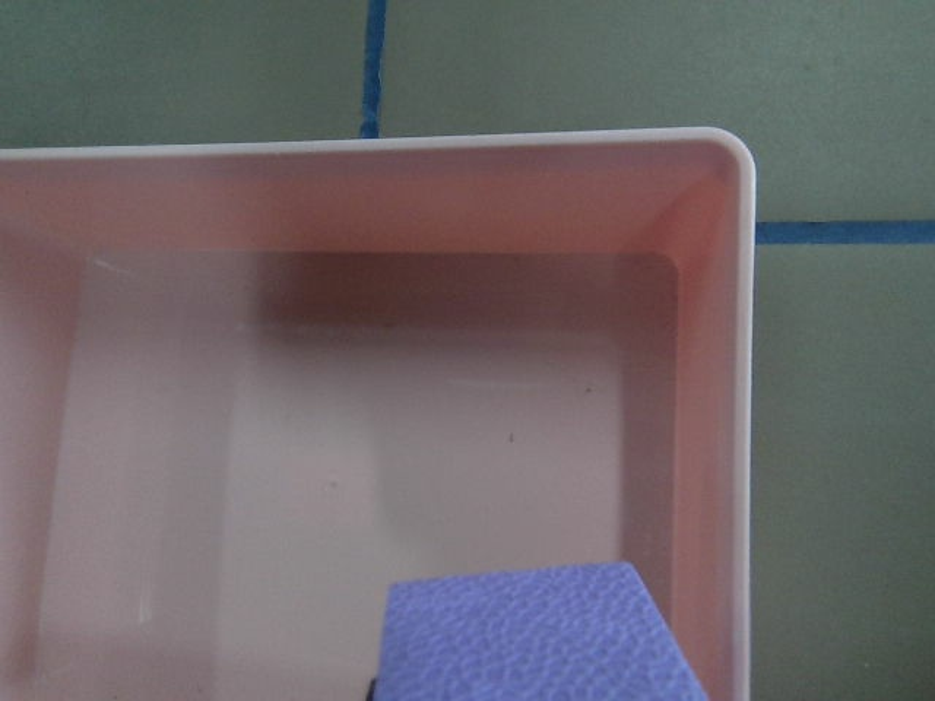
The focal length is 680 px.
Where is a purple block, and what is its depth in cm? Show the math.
Location: (570, 634)
Opposite edges: (384, 632), (669, 632)
Apparent size = 669 - 384 = 285 px
Physical size ≈ 5.2 cm
Depth = focal length × physical size / apparent size = 680 × 5.2 / 285 = 12.4 cm
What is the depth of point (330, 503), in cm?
31.3
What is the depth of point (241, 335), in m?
0.334
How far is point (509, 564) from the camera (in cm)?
29.4
